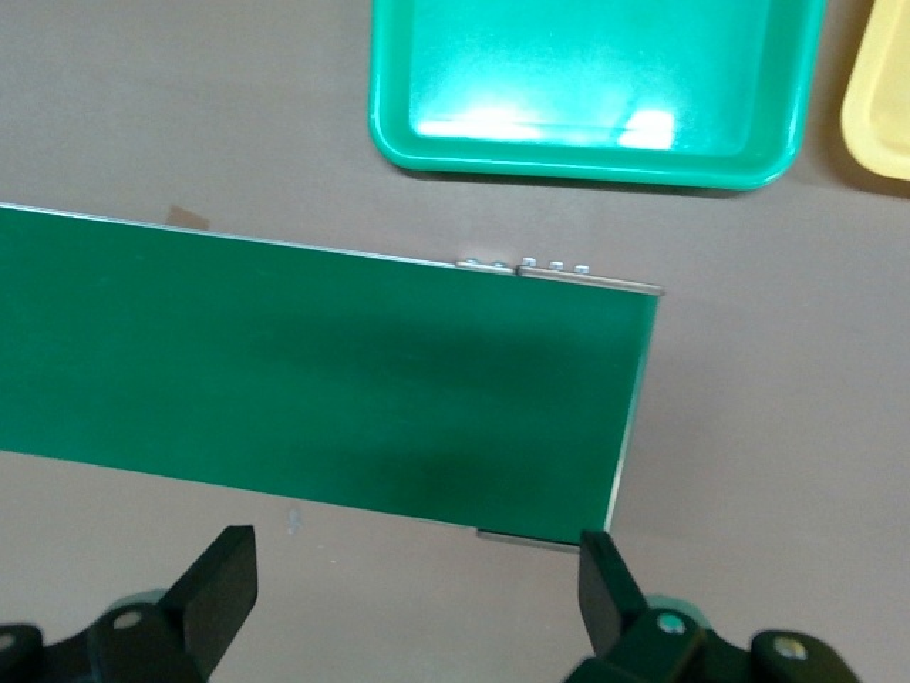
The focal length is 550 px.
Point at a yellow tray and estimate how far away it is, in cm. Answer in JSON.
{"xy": [882, 100], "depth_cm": 32.5}
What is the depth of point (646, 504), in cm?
38.8
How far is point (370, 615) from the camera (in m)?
0.423
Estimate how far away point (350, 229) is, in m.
0.368
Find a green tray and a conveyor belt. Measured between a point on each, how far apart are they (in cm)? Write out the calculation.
Green tray: pixel (583, 84), depth ≈ 33.8 cm
Conveyor belt: pixel (314, 386), depth ≈ 31.6 cm
Offset in the image plane ≈ 24.4 cm
Depth offset = 33.8 − 31.6 = 2.2 cm
Distance = √(offset in the image plane² + depth offset²) = √(24.4² + 2.2²) = 24.5 cm
